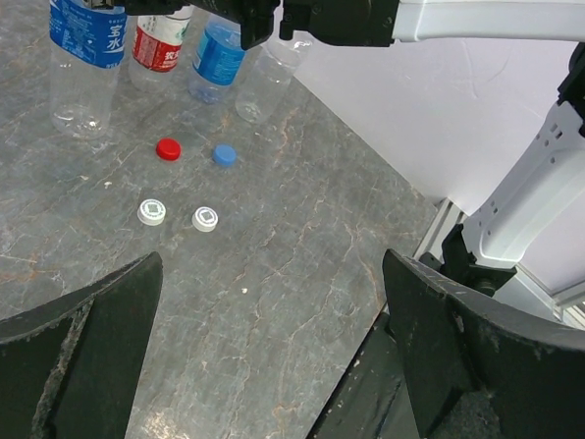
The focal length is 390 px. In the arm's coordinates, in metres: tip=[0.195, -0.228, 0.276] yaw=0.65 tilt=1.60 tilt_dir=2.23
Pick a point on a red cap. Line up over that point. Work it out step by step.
Red cap: at (168, 150)
Going straight down, the gripper lands at: (142, 419)
Error right in the image ≈ -0.039 m, ignoring height (the point only appears right of the landing spot because of the viewpoint)
Error up in the image ≈ 0.316 m
Image right, in the arm's axes = (cos(yaw), sin(yaw)) = (cos(0.65), sin(0.65)) = (0.796, 0.605)
Image up, in the arm's axes = (-sin(yaw), cos(yaw)) = (-0.605, 0.796)
Move = error right × image right + error up × image up = -0.039 × (0.796, 0.605) + 0.316 × (-0.605, 0.796) = (-0.222, 0.228) m
New position = tip + move = (0.195, -0.228) + (-0.222, 0.228) = (-0.027, 0.000) m
Distance to move = √((-0.222)² + 0.228²) = 0.318 m
Lined up already (within 0.02 m)? 0.318 ≥ 0.02, so no
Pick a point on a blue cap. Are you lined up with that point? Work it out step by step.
Blue cap: at (224, 155)
Going straight down, the gripper lands at: (142, 419)
Error right in the image ≈ 0.038 m
Error up in the image ≈ 0.346 m
Image right, in the arm's axes = (cos(yaw), sin(yaw)) = (cos(0.65), sin(0.65)) = (0.796, 0.605)
Image up, in the arm's axes = (-sin(yaw), cos(yaw)) = (-0.605, 0.796)
Move = error right × image right + error up × image up = 0.038 × (0.796, 0.605) + 0.346 × (-0.605, 0.796) = (-0.179, 0.298) m
New position = tip + move = (0.195, -0.228) + (-0.179, 0.298) = (0.016, 0.070) m
Distance to move = √((-0.179)² + 0.298²) = 0.348 m
Lined up (within 0.02 m)? 0.348 ≥ 0.02, so no
